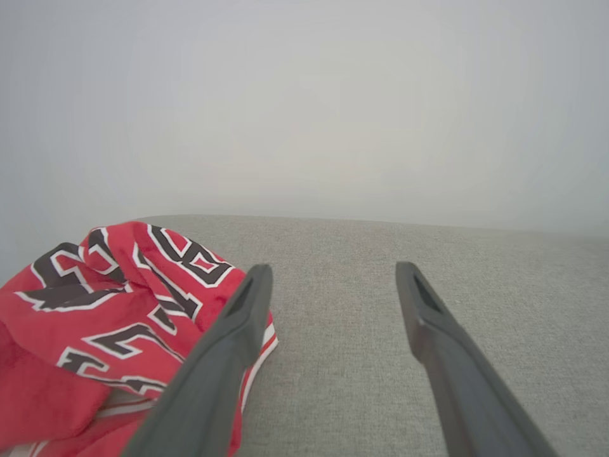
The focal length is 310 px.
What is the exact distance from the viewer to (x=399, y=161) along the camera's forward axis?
1.781ft

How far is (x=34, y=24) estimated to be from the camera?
480 mm

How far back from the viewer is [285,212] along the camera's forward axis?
61.2 cm

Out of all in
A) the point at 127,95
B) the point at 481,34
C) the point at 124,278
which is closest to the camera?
the point at 124,278

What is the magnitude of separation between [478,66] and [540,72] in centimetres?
10.1

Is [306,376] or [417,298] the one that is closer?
[417,298]

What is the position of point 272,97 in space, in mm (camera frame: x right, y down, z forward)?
(-50, -209, 512)

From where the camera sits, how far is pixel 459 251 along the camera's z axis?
1.172ft

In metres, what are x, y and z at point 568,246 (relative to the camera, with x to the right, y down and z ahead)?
(0.352, 0.023, 0.373)

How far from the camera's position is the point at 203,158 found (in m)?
0.57

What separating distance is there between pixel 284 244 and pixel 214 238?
0.297 ft

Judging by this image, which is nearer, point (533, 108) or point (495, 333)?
point (495, 333)

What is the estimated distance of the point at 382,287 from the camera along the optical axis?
299 mm

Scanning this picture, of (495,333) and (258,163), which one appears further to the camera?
(258,163)

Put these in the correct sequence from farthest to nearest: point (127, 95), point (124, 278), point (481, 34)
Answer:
point (127, 95)
point (481, 34)
point (124, 278)

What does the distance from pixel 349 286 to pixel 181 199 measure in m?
0.43

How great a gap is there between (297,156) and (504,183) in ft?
1.26

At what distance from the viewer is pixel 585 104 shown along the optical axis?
0.46 m

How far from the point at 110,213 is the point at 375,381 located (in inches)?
24.68

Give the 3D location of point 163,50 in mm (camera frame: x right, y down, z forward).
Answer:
(-209, -266, 491)

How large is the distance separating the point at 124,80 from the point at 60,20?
0.348 feet

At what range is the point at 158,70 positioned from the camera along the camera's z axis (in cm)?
50.9

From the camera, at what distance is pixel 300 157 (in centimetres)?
55.7
